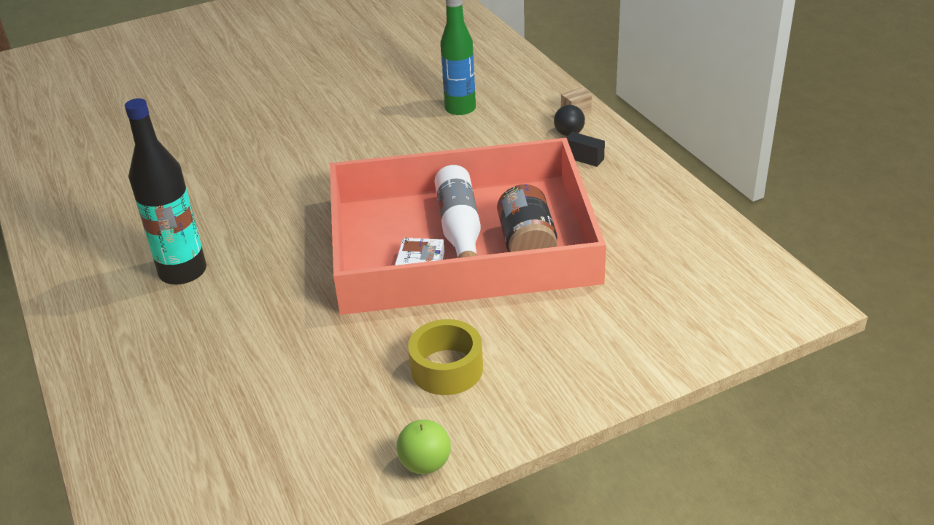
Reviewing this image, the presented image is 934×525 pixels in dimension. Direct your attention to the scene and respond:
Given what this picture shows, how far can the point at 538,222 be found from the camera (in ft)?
5.160

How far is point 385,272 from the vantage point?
1.509m

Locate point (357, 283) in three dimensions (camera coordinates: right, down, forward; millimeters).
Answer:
(-159, 30, 1515)

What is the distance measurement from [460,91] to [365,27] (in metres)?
0.448

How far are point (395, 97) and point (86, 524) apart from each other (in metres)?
1.058

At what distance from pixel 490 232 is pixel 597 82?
2237mm

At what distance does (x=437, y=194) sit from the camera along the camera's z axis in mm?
1711

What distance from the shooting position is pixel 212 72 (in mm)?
2160

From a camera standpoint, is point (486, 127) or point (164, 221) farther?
point (486, 127)

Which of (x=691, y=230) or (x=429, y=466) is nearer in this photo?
(x=429, y=466)

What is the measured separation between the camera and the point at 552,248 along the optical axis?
152.8 cm

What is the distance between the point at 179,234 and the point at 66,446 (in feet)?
1.183

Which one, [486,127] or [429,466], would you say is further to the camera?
[486,127]

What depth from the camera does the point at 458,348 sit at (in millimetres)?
1471

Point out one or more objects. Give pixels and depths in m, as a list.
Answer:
- jar (526, 219): 1.574 m

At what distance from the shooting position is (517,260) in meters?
1.525

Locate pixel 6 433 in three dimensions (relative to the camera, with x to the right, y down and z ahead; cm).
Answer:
(-114.0, 42.3, 257.5)

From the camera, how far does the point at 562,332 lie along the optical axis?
1496 millimetres
